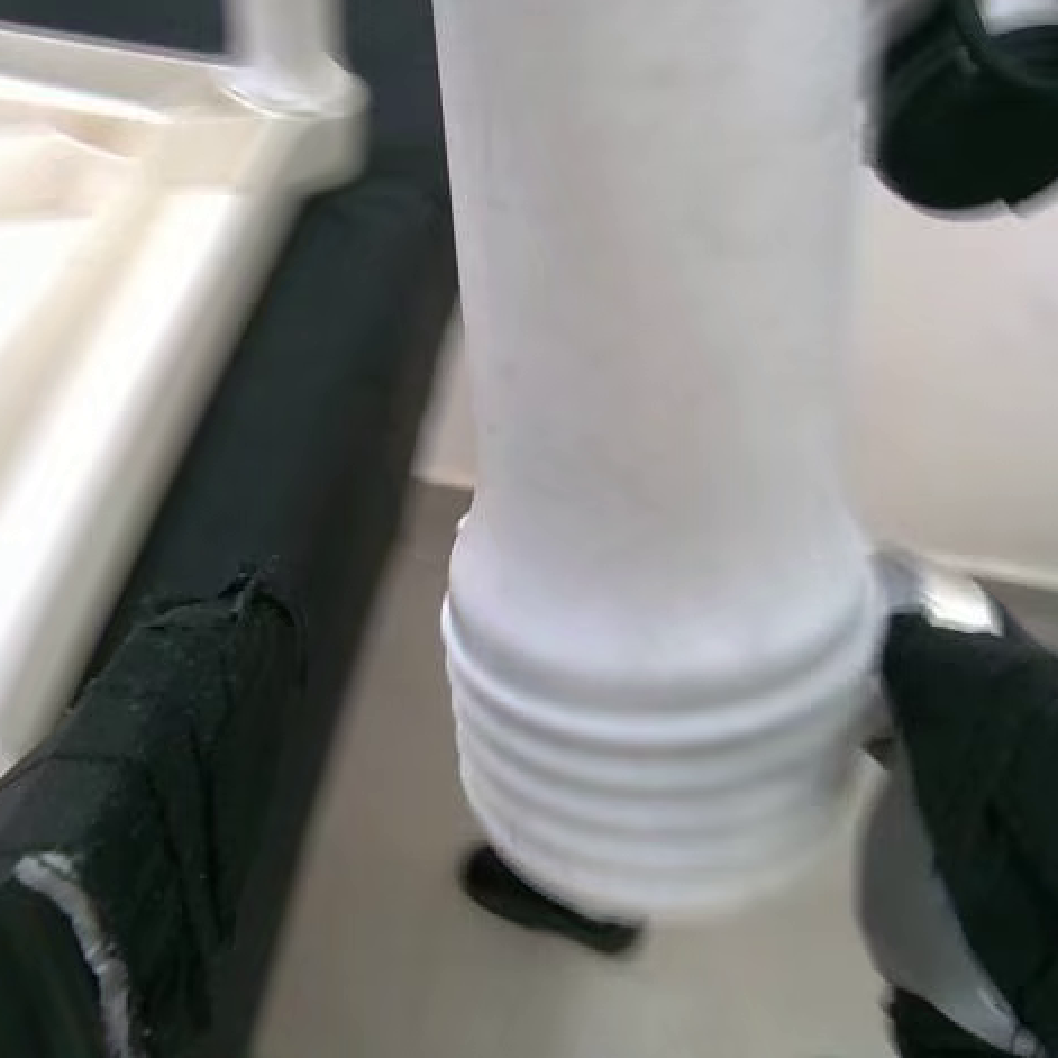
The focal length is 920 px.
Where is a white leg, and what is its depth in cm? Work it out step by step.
Pixel: (666, 609)
Edges: (479, 449), (836, 444)
Span in the image = √((836 - 479)² + (449 - 444)²) = 357 px
Physical span ≈ 3.3 cm
Depth = focal length · physical span / span in the image = 920 · 3.3 / 357 = 8.5 cm
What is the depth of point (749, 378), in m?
0.075
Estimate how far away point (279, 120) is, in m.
0.360
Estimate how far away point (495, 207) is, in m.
0.073
